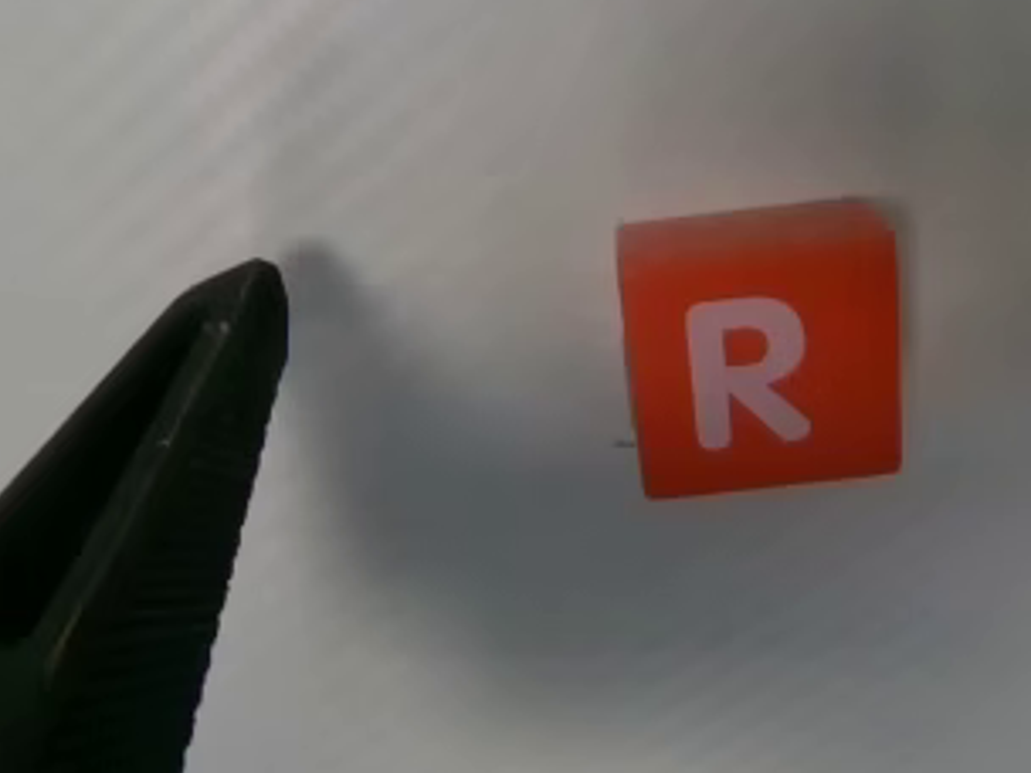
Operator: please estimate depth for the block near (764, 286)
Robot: About 4.5 inches.
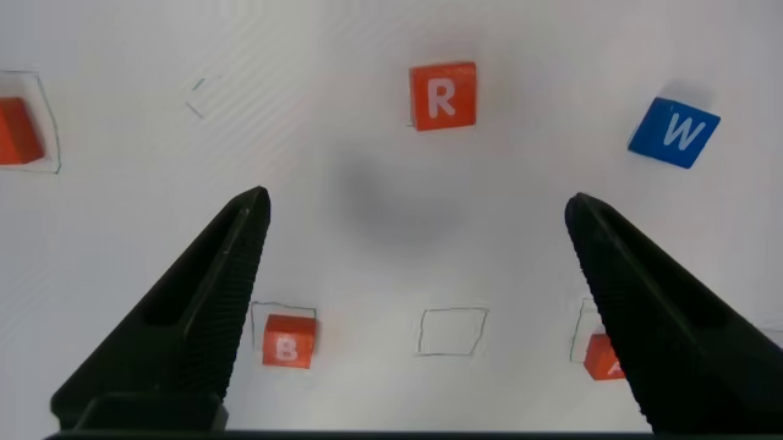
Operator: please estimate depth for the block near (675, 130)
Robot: About 7.9 inches.
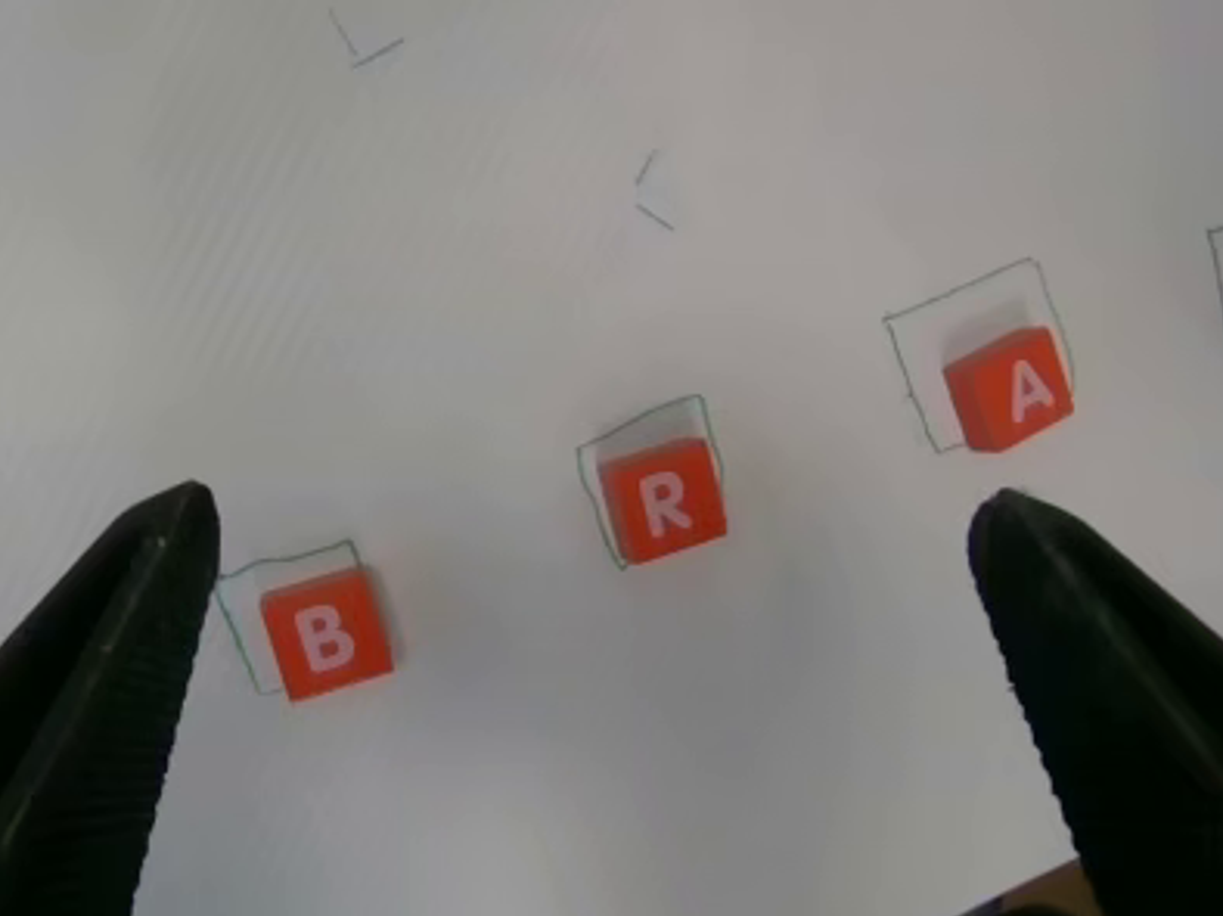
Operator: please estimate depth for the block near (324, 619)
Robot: About 10.6 inches.
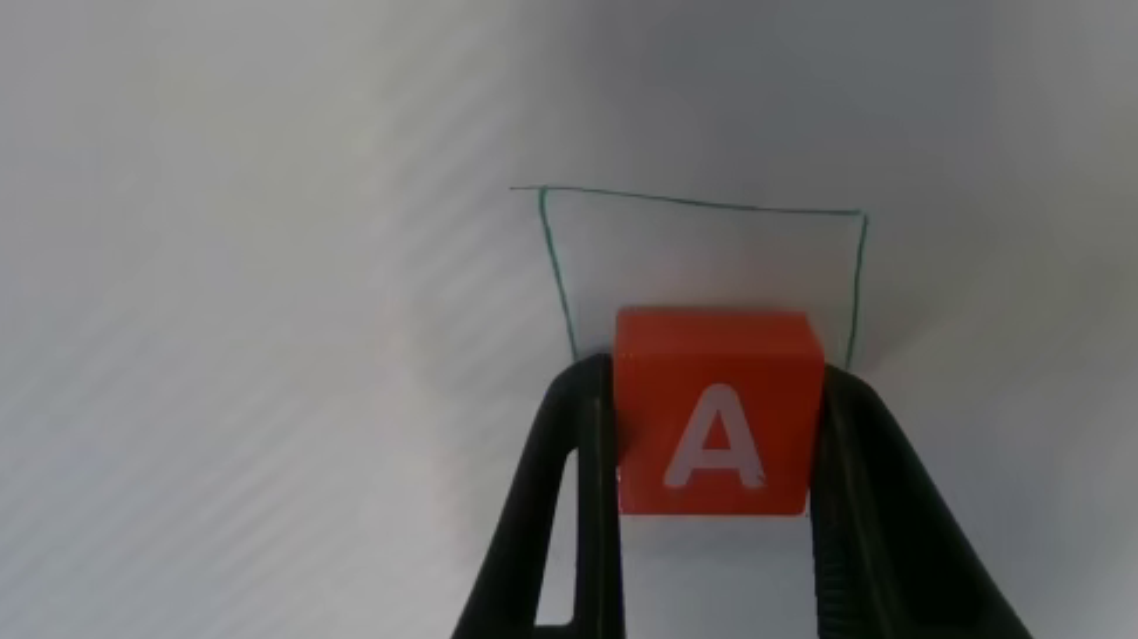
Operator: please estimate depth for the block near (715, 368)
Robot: About 4.1 inches.
